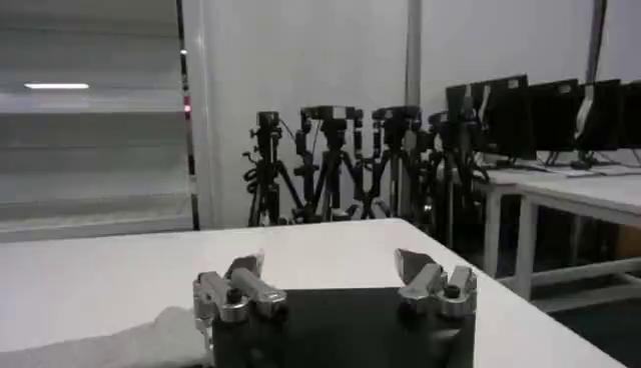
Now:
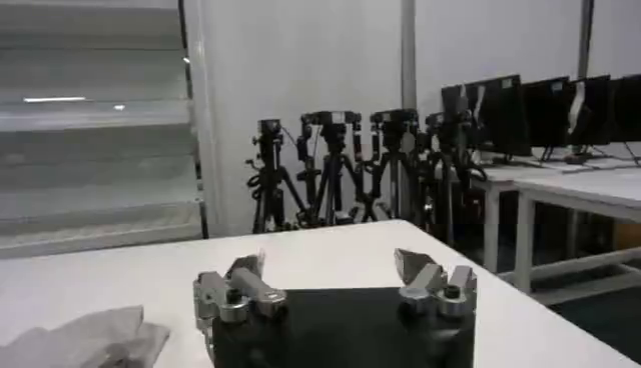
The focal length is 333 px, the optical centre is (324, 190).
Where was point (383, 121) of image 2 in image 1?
[385, 118]
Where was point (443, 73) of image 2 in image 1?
[449, 71]
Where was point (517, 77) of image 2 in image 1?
[524, 78]
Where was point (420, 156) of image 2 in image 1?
[421, 155]
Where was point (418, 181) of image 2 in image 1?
[418, 181]
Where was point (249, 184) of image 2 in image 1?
[246, 177]
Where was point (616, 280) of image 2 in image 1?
[617, 290]
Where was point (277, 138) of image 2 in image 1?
[276, 131]
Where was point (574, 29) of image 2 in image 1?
[584, 32]
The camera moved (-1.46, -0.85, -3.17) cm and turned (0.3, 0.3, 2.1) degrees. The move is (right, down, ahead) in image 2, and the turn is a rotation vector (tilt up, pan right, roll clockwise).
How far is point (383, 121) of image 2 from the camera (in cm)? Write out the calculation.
Match in image 1: (385, 118)
Lens distortion: small
Without the rotation = (385, 118) rotated by (-0.3, -0.3, -2.1) degrees = (380, 118)
Disparity in x = 380 - 383 = -3 px, too small to triangulate
Depth ~ 141.0 cm
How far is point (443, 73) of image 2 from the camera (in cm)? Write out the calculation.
Match in image 1: (449, 71)
Lens distortion: small
Without the rotation = (449, 71) rotated by (-0.3, -0.3, -2.1) degrees = (442, 69)
Disparity in y = 69 - 73 = -4 px, too small to triangulate
Depth ~ 191.1 cm
